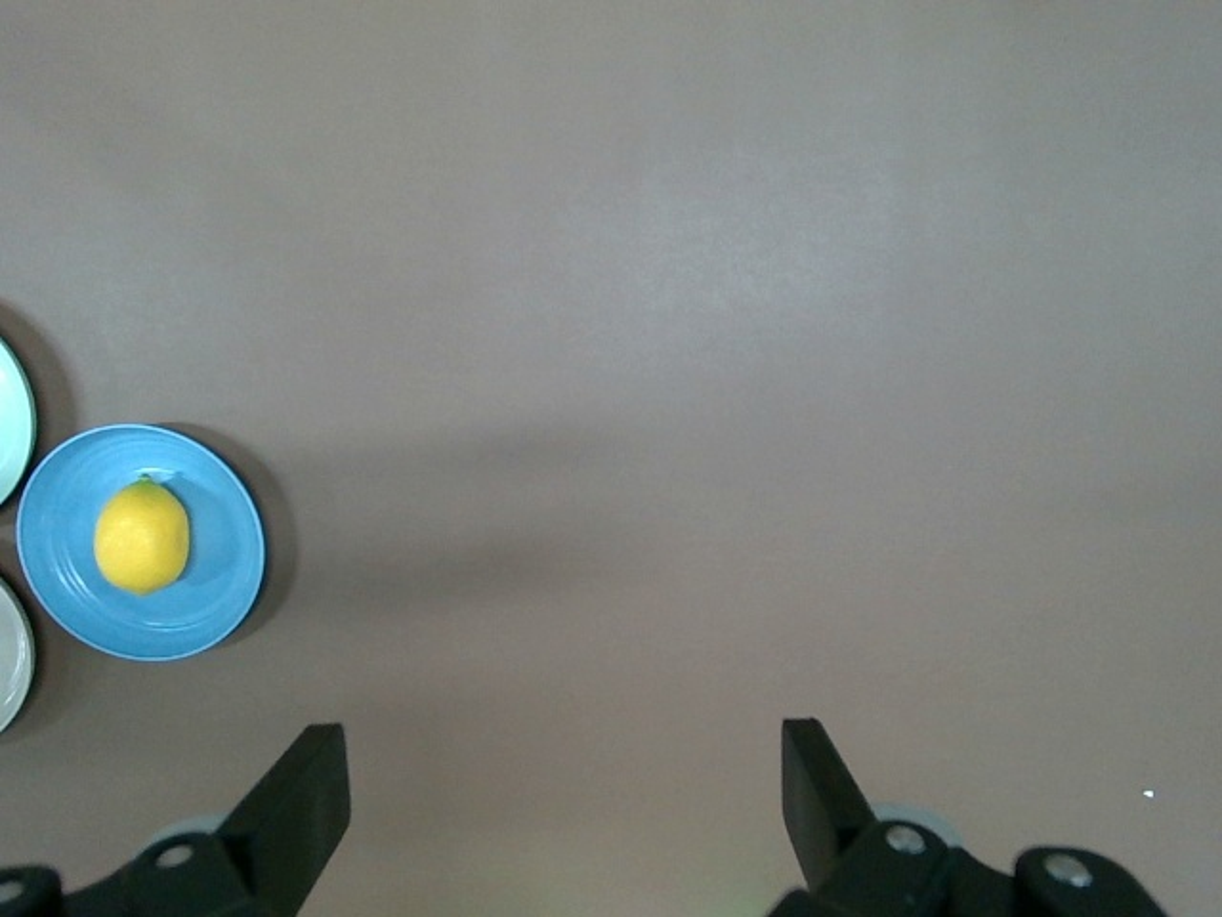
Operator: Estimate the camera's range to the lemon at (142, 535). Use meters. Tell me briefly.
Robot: From the lens, the lemon at (142, 535) is about 0.552 meters away.
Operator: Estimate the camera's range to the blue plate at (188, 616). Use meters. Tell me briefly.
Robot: From the lens, the blue plate at (188, 616) is about 0.614 meters away.
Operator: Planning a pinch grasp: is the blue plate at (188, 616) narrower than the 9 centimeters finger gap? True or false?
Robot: False
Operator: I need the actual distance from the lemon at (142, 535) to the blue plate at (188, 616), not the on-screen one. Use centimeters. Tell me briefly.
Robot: Between the lemon at (142, 535) and the blue plate at (188, 616), the distance is 9.6 centimeters.
